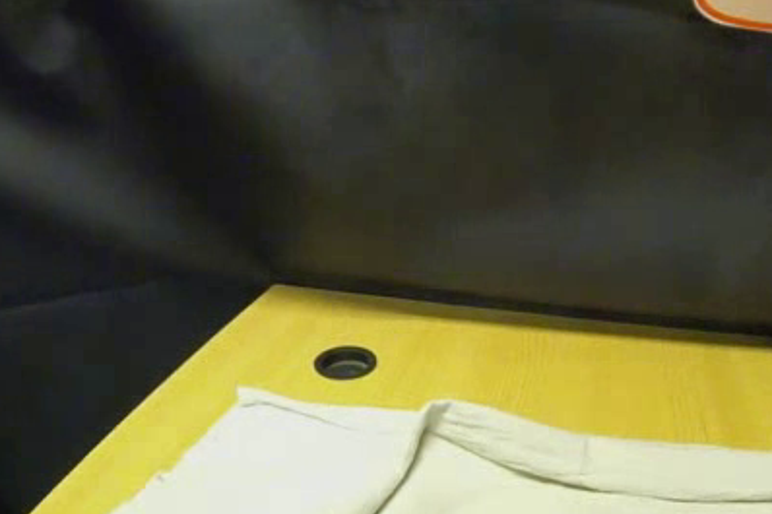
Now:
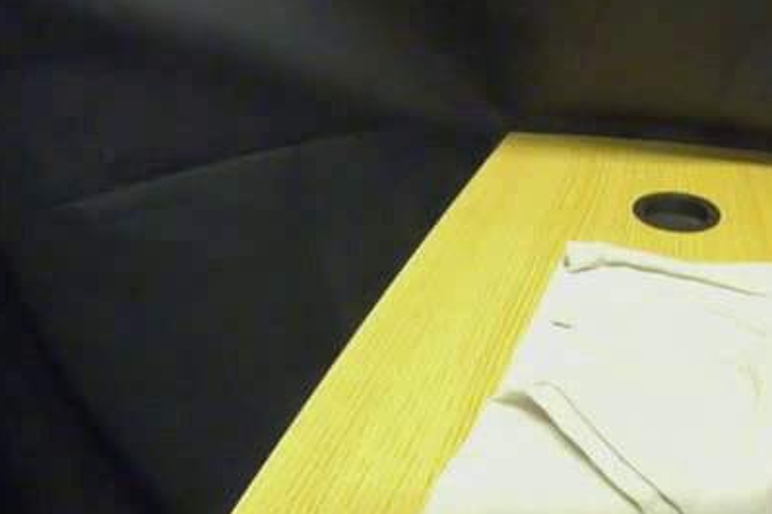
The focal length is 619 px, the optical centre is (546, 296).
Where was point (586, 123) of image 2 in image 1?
[330, 280]
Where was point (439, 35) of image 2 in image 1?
[217, 210]
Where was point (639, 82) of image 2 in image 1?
[352, 249]
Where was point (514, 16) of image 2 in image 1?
[265, 198]
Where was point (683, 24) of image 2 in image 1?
[378, 206]
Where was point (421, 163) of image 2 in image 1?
[210, 303]
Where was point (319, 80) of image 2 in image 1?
[134, 243]
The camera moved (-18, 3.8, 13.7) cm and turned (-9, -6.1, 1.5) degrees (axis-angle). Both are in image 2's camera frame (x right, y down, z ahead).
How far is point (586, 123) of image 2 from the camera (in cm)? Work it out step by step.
Match in image 1: (330, 280)
Lens distortion: too large to triangulate
Depth by eye ≈ 42.2 cm
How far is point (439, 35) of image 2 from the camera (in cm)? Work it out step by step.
Match in image 1: (217, 210)
Lens distortion: too large to triangulate
Depth by eye ≈ 38.8 cm
